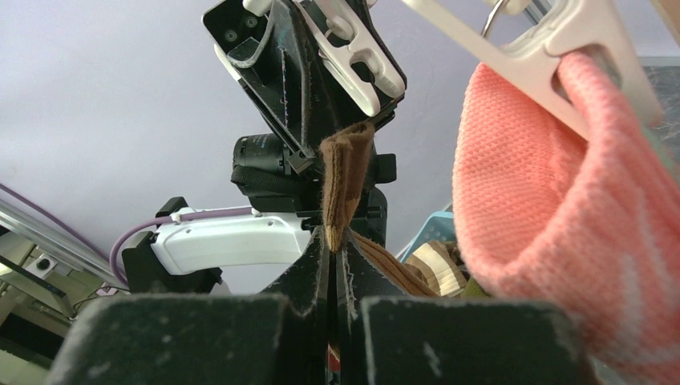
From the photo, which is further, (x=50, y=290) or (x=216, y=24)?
(x=50, y=290)

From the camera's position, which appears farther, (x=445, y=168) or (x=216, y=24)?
(x=445, y=168)

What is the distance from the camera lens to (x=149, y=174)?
0.733m

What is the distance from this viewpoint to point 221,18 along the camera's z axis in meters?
0.247

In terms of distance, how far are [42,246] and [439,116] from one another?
0.888 meters

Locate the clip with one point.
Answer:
(361,56)

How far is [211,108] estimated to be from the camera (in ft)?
2.279

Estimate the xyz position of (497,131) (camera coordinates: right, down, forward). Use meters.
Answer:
(0.066, -0.026, 0.143)

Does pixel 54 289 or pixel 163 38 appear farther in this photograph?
pixel 54 289

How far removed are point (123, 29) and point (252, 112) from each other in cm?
27.2

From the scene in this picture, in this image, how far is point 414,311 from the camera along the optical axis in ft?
0.109

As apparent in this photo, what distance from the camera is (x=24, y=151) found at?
0.696 metres

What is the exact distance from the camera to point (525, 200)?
13.2 centimetres

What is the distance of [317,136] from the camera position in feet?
0.590

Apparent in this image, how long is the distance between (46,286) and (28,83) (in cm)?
40.2

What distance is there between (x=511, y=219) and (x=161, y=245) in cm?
33.8

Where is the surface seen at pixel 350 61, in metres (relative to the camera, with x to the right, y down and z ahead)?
(0.005, -0.055, 0.144)

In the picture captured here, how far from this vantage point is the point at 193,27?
0.640 meters

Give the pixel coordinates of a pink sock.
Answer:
(554, 208)
